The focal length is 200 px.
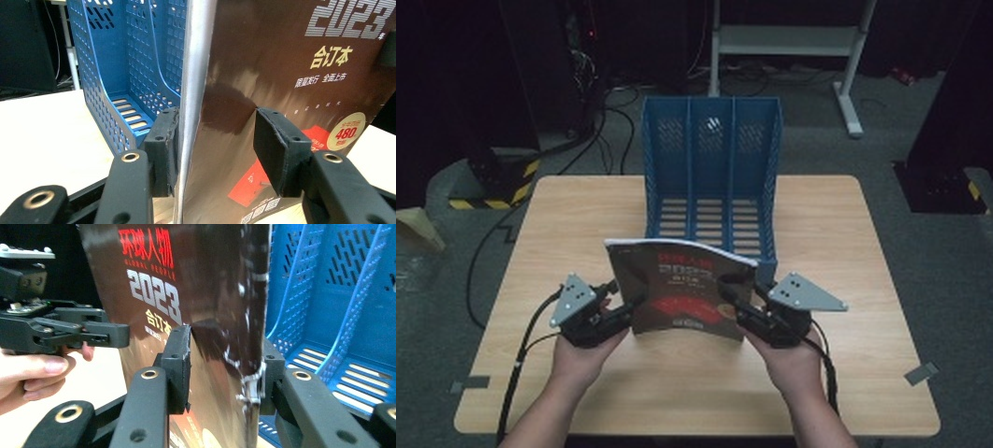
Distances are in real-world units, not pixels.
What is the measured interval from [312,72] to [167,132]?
87mm

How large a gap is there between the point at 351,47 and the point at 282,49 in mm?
65

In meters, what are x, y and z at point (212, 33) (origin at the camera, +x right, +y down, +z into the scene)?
(0.005, -0.026, 0.067)

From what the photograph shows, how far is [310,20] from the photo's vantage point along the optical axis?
0.088 meters

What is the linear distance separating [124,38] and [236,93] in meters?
0.351

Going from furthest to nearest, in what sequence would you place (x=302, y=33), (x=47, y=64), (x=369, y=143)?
(x=47, y=64) → (x=369, y=143) → (x=302, y=33)

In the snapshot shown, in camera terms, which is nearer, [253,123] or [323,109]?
[253,123]

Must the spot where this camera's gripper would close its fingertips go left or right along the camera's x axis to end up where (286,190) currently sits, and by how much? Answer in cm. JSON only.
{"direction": "right", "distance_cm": 2.3}

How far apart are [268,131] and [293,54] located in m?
0.039

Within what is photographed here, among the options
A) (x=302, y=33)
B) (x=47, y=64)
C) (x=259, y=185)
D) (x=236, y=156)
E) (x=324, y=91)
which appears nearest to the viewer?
(x=302, y=33)

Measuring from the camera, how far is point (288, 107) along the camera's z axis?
11.8cm

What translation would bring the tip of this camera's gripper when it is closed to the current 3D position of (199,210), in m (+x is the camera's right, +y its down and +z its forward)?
(-0.009, 0.053, 0.010)

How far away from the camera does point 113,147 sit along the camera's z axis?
27.5cm

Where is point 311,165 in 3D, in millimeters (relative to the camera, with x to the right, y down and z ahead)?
(38, 18, 67)

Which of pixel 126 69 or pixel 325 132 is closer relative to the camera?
pixel 325 132

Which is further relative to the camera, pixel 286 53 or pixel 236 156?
pixel 236 156

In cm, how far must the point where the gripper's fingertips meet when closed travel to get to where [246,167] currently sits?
4.4

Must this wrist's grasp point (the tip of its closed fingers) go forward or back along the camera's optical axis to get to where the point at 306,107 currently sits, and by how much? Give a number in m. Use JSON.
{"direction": "forward", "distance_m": 0.022}

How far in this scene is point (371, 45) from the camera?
13.2 cm

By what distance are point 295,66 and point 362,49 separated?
2.71 inches

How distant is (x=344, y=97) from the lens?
0.164 meters

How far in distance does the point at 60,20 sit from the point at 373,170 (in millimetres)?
1850

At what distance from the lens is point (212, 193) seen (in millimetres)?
123

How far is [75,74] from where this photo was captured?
5.010 feet

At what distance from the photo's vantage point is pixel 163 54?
1.410 feet

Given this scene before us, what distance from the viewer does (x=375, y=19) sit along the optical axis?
11.3 centimetres

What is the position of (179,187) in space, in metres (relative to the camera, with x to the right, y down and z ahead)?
(-0.008, 0.033, 0.090)
